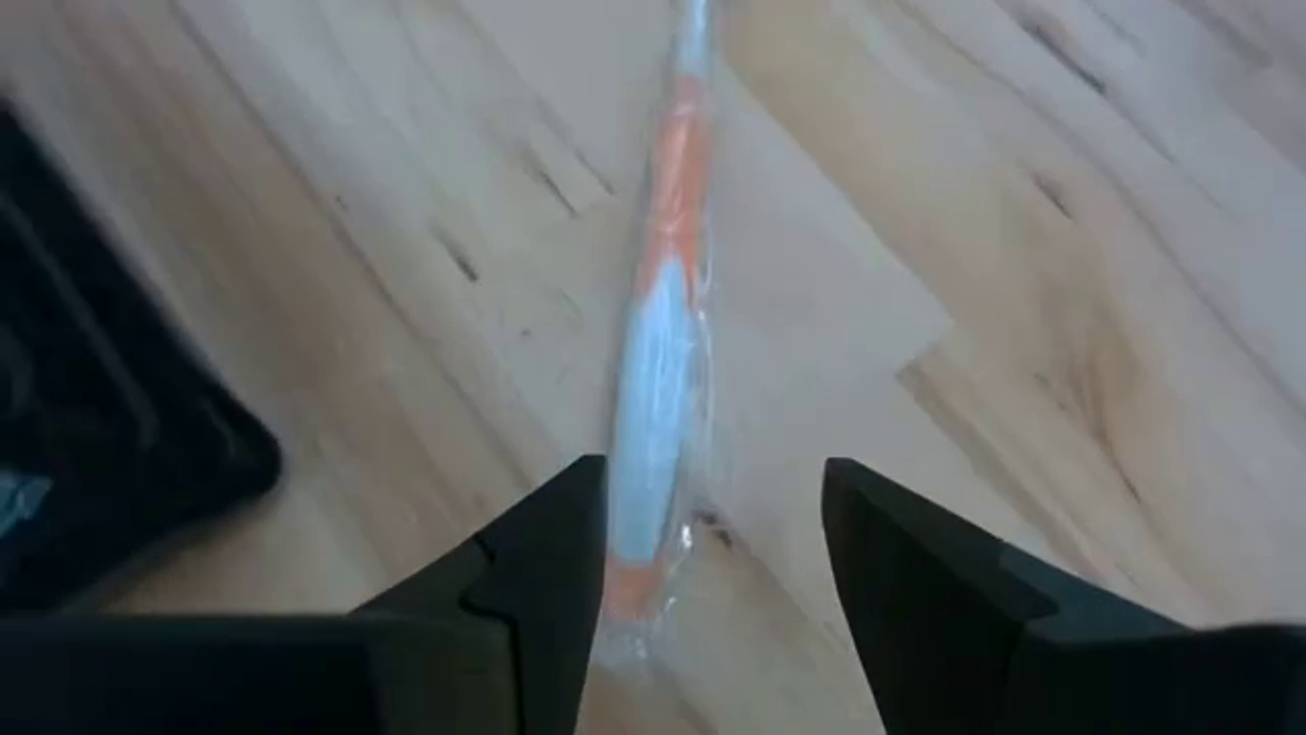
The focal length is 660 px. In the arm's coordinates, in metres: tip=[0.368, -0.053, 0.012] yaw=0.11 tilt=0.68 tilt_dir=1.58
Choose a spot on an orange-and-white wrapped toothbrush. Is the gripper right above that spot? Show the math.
Orange-and-white wrapped toothbrush: at (664, 368)
Going straight down, the gripper lands at: (694, 500)
Error right in the image: about -0.006 m
Error up in the image: about 0.027 m
Image right, in the arm's axes = (cos(yaw), sin(yaw)) = (cos(0.11), sin(0.11)) = (0.994, 0.110)
Image up, in the arm's axes = (-sin(yaw), cos(yaw)) = (-0.110, 0.994)
Move = error right * image right + error up * image up = -0.006 * (0.994, 0.110) + 0.027 * (-0.110, 0.994) = (-0.009, 0.026) m
Target = tip + move = (0.368, -0.053) + (-0.009, 0.026) = (0.359, -0.027) m
Distance to move = sqrt((-0.009)^2 + 0.026^2) = 0.028 m
Lined up (within 0.02 m)? 0.028 >= 0.02, so no
